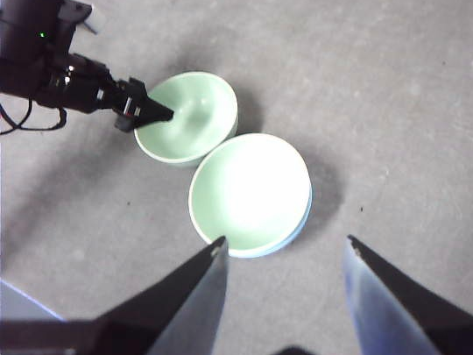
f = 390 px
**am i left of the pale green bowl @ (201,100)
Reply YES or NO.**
NO

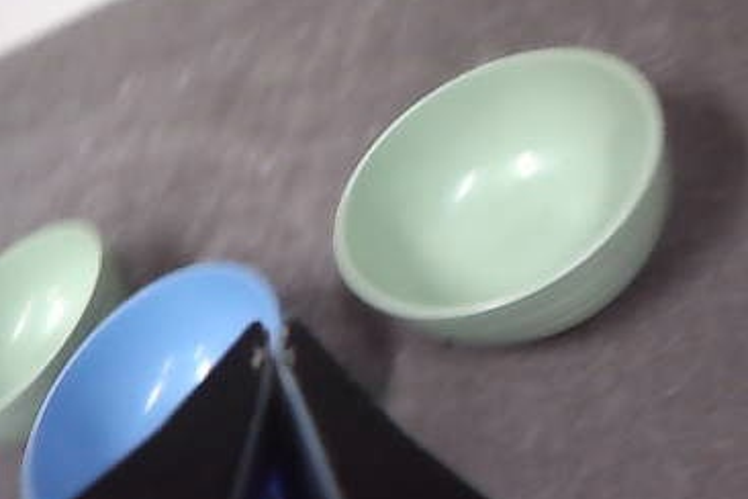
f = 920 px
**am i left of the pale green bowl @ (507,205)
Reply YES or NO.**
YES

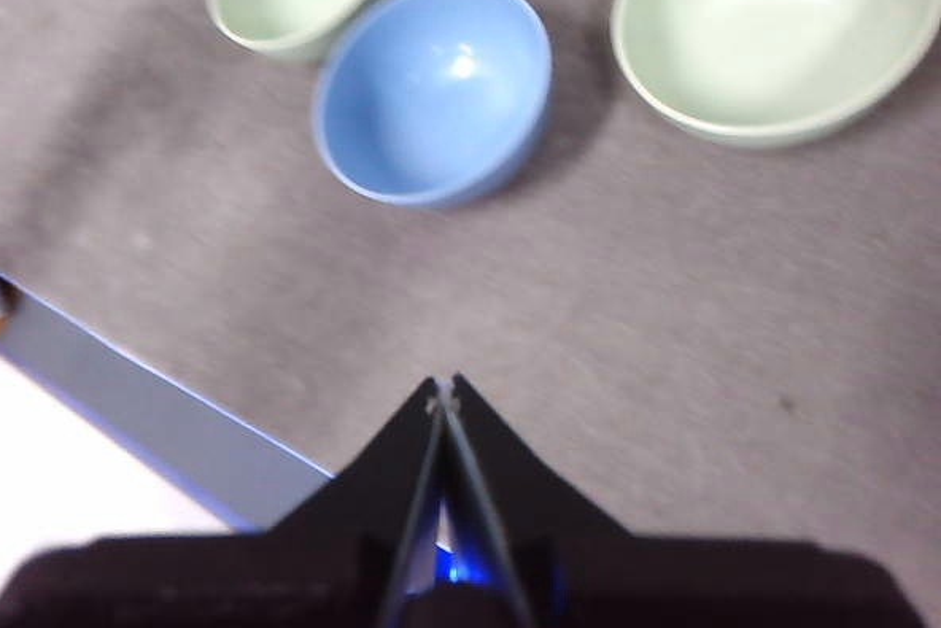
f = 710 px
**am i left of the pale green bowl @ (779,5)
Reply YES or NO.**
YES

